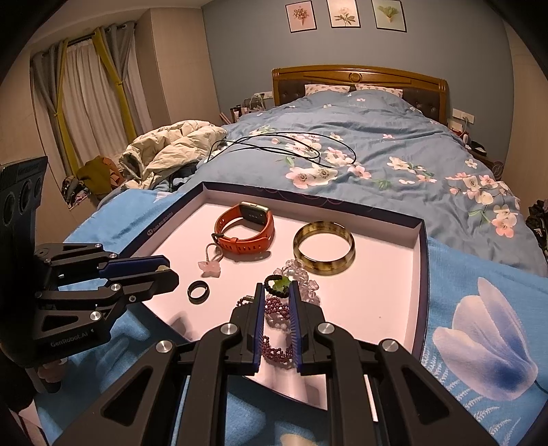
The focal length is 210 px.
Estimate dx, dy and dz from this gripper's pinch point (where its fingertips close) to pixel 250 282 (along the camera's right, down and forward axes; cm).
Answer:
(-2.3, 0.5, 6.1)

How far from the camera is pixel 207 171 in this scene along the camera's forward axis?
0.54m

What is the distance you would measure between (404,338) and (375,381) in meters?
0.10

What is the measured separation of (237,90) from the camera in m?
2.19

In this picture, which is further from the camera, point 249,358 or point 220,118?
point 220,118

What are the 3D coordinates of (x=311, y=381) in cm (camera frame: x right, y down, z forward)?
(2.5, 9.9, 11.9)

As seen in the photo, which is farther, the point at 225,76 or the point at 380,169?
the point at 225,76

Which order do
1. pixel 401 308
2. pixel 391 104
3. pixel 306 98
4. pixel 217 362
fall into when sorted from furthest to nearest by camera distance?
pixel 306 98 → pixel 391 104 → pixel 401 308 → pixel 217 362

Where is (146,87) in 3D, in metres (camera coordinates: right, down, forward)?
(-1.579, -1.837, 1.709)

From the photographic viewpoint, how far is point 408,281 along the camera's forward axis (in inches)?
6.43

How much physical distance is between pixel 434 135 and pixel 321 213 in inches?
42.13

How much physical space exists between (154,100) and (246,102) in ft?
3.74

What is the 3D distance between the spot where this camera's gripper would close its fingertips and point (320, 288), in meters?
0.06

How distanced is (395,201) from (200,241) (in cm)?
44.3

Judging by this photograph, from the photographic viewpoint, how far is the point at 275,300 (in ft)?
0.51

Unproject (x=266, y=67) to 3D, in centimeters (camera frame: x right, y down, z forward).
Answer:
(-9.4, -195.3, 182.7)

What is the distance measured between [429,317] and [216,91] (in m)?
3.17

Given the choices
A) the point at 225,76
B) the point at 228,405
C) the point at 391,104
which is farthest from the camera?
the point at 225,76

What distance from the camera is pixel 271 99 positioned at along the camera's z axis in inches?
82.54

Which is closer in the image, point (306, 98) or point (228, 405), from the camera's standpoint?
point (228, 405)

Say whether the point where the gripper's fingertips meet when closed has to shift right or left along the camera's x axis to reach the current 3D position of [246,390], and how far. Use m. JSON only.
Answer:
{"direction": "left", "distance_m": 0.021}

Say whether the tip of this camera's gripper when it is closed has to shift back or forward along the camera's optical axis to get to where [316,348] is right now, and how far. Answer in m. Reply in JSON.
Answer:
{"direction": "back", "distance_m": 0.057}

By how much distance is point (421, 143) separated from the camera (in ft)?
2.37

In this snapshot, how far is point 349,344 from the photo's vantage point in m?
0.07

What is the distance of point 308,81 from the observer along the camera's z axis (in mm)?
1680

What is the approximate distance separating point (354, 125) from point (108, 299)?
1.06m

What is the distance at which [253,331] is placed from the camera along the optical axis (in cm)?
8.1
